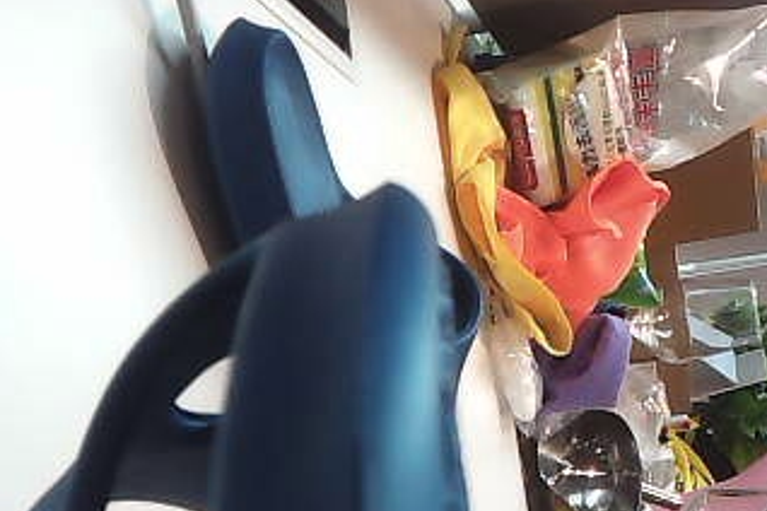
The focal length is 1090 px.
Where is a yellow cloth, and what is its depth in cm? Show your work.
Pixel: (473, 138)
Edges: (442, 66), (539, 341)
Span in the image = √((539 − 442)² + (341 − 66)²) = 292 px
True span ≈ 22.8 cm
Distance from the camera = focal length × true span ÷ span in the image = 1090 × 22.8 ÷ 292 = 85.1 cm
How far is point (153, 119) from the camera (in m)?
0.418
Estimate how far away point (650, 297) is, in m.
0.983
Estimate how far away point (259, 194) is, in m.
0.430
